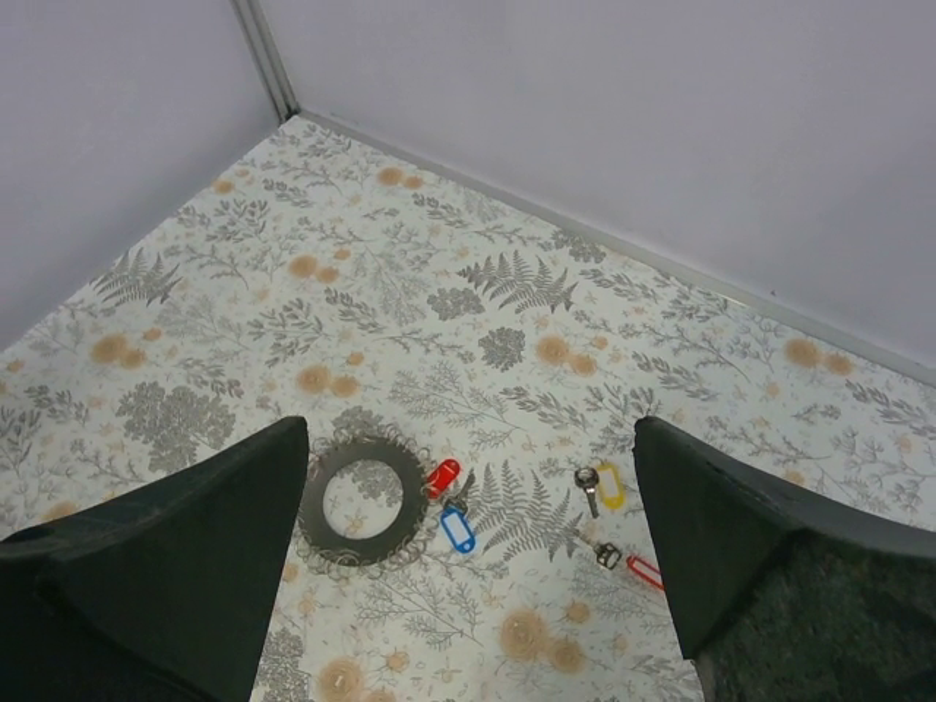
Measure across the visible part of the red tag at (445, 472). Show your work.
True size ≈ 4.2 cm
Opposite edges: (429, 490), (456, 462)
Size in the image = √((456 - 429)² + (490 - 462)²) = 39 px
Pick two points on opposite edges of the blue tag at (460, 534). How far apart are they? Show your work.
True size ≈ 5.0 cm
Opposite edges: (445, 508), (470, 551)
Size in the image = √((470 - 445)² + (551 - 508)²) = 50 px
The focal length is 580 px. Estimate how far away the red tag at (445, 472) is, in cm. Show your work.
Depth = focal length × true size / size in the image = 580 × 4.2 / 39 = 62.5 cm
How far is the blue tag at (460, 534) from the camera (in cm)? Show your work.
Depth = focal length × true size / size in the image = 580 × 5.0 / 50 = 58.0 cm
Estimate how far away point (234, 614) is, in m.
0.104
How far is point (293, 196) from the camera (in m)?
0.854
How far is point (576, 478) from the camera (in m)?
0.603
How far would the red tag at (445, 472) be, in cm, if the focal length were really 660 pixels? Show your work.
Depth = focal length × true size / size in the image = 660 × 4.2 / 39 = 71.1 cm
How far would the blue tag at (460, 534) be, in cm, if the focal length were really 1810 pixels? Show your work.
Depth = focal length × true size / size in the image = 1810 × 5.0 / 50 = 181.0 cm
